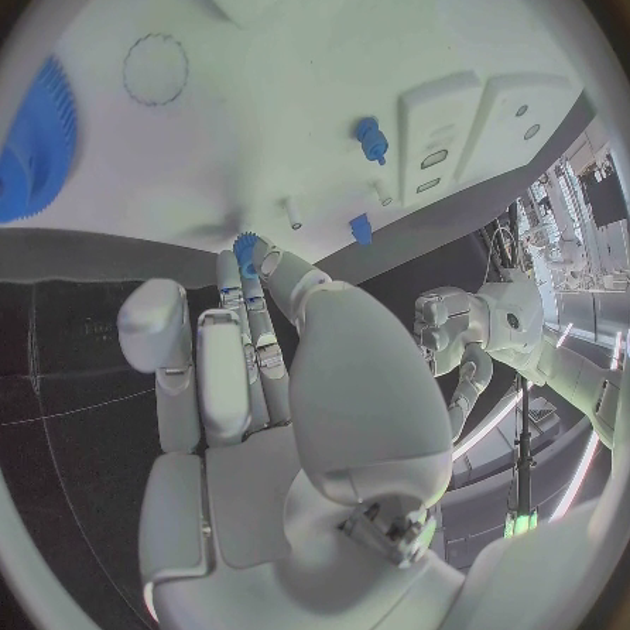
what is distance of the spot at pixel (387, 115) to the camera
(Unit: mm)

80 mm

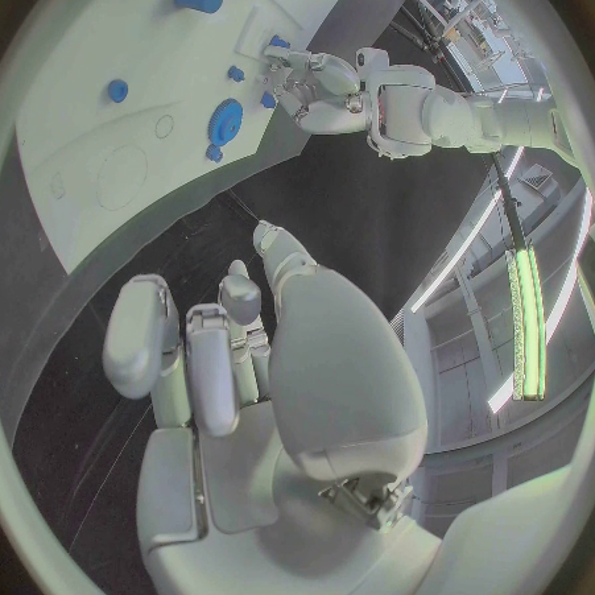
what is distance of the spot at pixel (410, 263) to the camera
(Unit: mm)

1009 mm

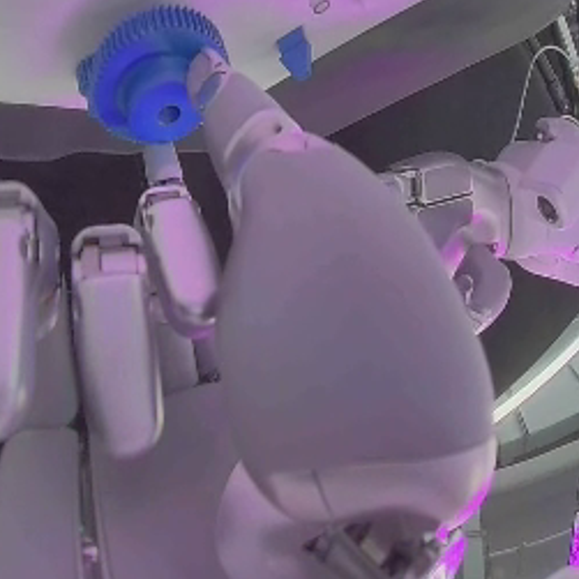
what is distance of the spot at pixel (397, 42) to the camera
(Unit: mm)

251 mm

